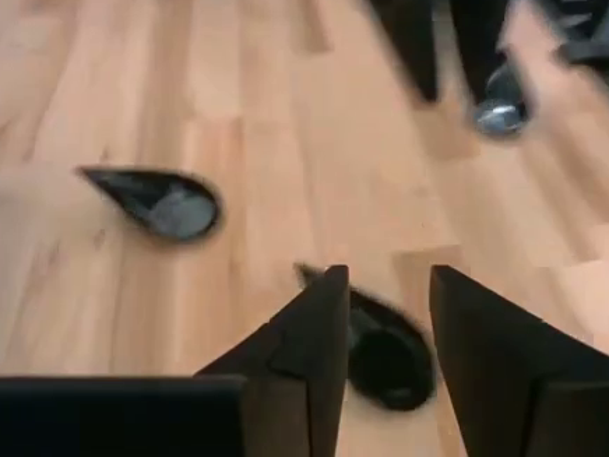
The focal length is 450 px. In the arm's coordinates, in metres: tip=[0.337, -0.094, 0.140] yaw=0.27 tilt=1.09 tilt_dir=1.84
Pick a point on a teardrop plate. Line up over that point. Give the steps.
Teardrop plate: at (382, 359)
Going straight down, the gripper lands at: (374, 452)
Gap right in the picture ≈ 0.004 m
Gap up in the picture ≈ 0.042 m
Picture right, in the arm's axes = (cos(yaw), sin(yaw)) = (cos(0.27), sin(0.27)) = (0.964, 0.267)
Picture up, in the arm's axes = (-sin(yaw), cos(yaw)) = (-0.267, 0.964)
Move = gap right · picture right + gap up · picture up = 0.004 · (0.964, 0.267) + 0.042 · (-0.267, 0.964) = (-0.007, 0.042) m
New position = tip + move = (0.337, -0.094) + (-0.007, 0.042) = (0.330, -0.052) m
Length of the move = √((-0.007)² + 0.042²) = 0.043 m
Lined up to begin with (within 0.02 m)? 0.043 ≥ 0.02, so no
